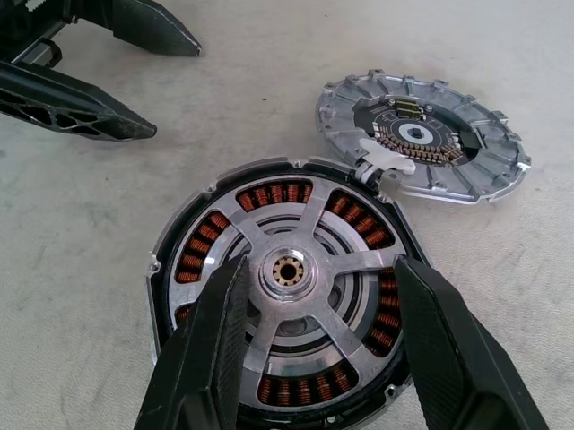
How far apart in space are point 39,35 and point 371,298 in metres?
0.182

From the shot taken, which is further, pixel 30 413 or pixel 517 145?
pixel 517 145

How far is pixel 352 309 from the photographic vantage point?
97 millimetres

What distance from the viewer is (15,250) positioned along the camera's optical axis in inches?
5.38

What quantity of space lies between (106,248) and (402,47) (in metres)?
0.195

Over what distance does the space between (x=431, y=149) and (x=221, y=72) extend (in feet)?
0.399

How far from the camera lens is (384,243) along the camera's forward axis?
108 millimetres

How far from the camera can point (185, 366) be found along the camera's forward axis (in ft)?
0.205

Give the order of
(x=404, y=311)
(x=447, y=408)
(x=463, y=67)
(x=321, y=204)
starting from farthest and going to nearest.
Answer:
(x=463, y=67) → (x=321, y=204) → (x=404, y=311) → (x=447, y=408)

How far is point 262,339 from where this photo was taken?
0.309 feet

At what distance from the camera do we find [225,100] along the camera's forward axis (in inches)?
7.34

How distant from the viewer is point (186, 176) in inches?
6.23

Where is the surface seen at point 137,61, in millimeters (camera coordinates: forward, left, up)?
(204, 84, 89)

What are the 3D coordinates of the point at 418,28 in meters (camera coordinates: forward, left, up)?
(0.219, -0.085, 0.117)

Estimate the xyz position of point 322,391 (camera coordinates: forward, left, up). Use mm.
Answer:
(91, -10, -46)

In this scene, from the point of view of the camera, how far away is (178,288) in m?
0.105

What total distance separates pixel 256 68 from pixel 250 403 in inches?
6.79

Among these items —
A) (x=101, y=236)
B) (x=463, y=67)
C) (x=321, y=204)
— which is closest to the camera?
(x=321, y=204)

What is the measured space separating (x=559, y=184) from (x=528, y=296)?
0.060 meters

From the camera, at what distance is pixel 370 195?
12.1 centimetres

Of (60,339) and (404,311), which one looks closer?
(404,311)

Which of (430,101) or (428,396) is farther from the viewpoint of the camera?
(430,101)

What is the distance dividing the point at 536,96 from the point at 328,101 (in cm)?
12.0
